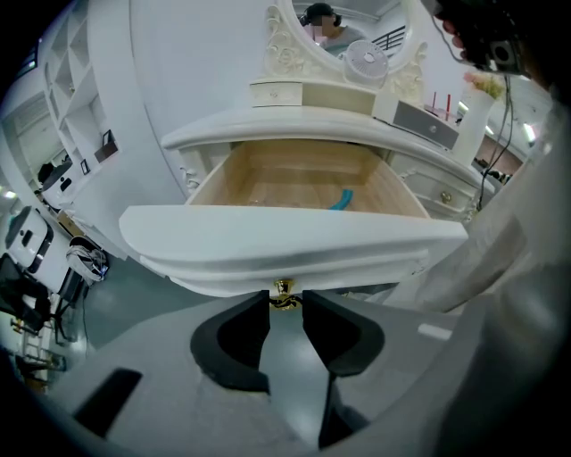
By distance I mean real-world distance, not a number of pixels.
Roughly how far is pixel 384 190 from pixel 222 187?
292 mm

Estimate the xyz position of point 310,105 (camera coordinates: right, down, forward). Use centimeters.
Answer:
(9.0, -43.0, 38.6)

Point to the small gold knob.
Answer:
(284,290)

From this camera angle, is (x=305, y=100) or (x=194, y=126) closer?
(x=194, y=126)

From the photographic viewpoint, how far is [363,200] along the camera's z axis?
25.8cm

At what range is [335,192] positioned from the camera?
0.273m

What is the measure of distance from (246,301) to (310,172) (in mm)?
305

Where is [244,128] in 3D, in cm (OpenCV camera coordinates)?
(-6.5, -15.3, 18.3)

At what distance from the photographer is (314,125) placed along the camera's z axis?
181mm

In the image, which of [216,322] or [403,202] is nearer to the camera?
[216,322]

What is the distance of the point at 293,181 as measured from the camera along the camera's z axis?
0.963 feet

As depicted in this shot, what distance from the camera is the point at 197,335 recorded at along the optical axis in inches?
1.61

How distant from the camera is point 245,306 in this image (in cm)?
6.7

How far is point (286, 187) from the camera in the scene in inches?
11.12

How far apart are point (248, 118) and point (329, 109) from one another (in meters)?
0.293

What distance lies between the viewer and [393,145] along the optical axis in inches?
7.25

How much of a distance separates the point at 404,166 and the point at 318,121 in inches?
8.08

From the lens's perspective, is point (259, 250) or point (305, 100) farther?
point (305, 100)
